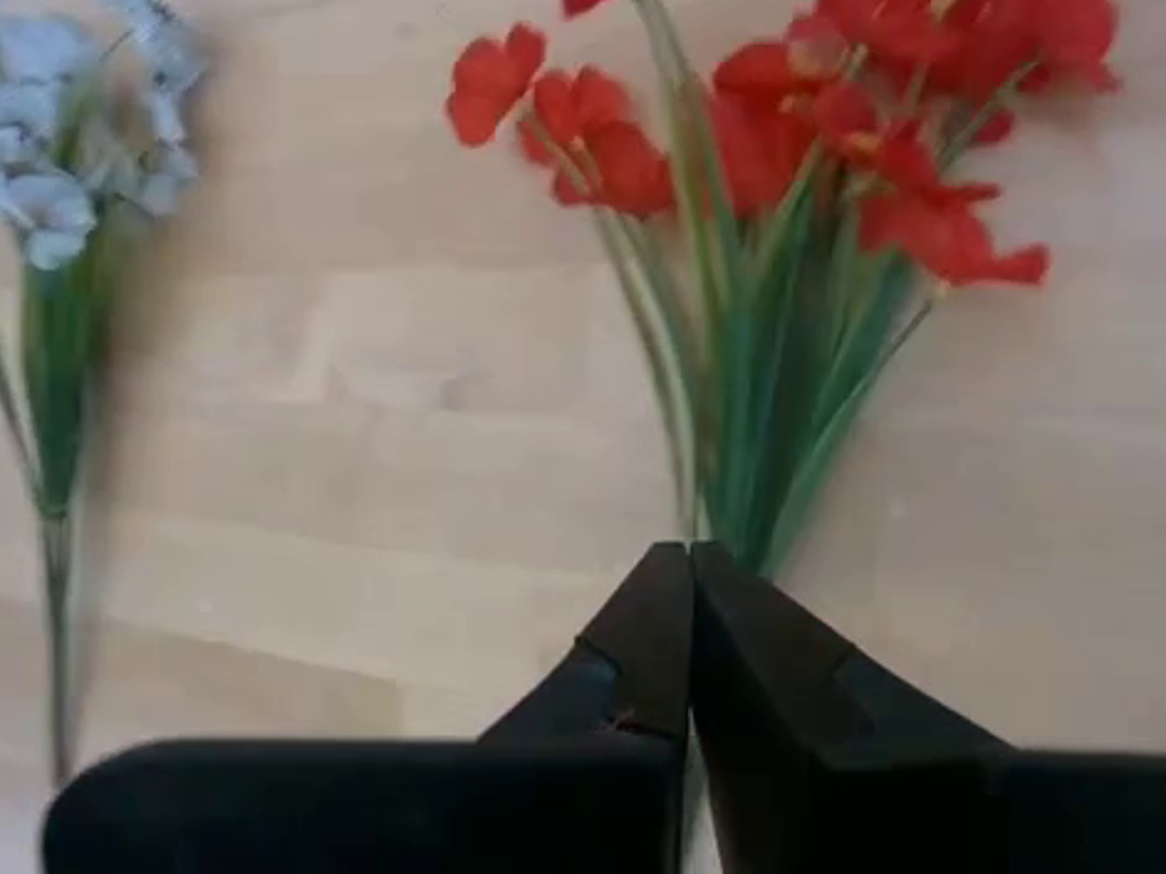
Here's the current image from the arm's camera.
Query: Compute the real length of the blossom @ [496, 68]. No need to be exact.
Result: 0.04 metres
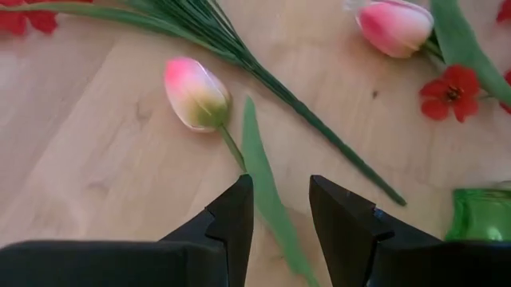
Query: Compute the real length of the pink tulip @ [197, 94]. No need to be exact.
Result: 0.05 metres
